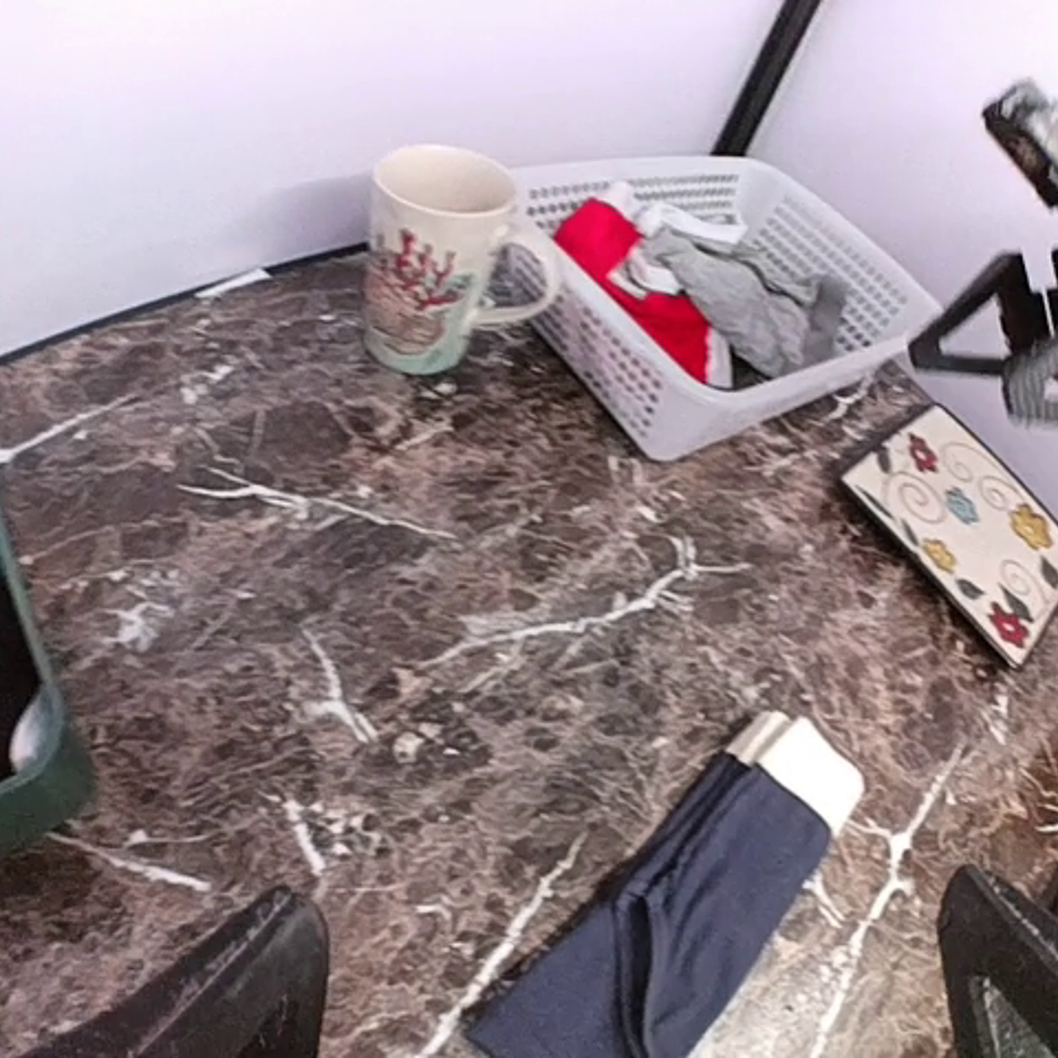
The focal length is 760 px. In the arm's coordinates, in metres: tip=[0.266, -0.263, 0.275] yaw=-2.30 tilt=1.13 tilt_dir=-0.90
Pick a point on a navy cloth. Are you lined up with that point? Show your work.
Navy cloth: at (653, 959)
Where the gripper would land if it went straight down: (435, 1005)
Gap right in the picture ≈ 0.096 m
Gap up in the picture ≈ 0.026 m
Picture right, in the arm's axes = (cos(yaw), sin(yaw)) = (cos(-2.30), sin(-2.30)) = (-0.666, -0.746)
Picture up, in the arm's axes = (-sin(yaw), cos(yaw)) = (0.746, -0.666)
Move = gap right × picture right + gap up × picture up = 0.096 × (-0.666, -0.746) + 0.026 × (0.746, -0.666) = (-0.045, -0.089) m
Target = tip + move = (0.266, -0.263) + (-0.045, -0.089) = (0.221, -0.352) m
Length of the move = √((-0.045)² + (-0.089)²) = 0.100 m
Lined up (within 0.02 m)? 0.100 ≥ 0.02, so no
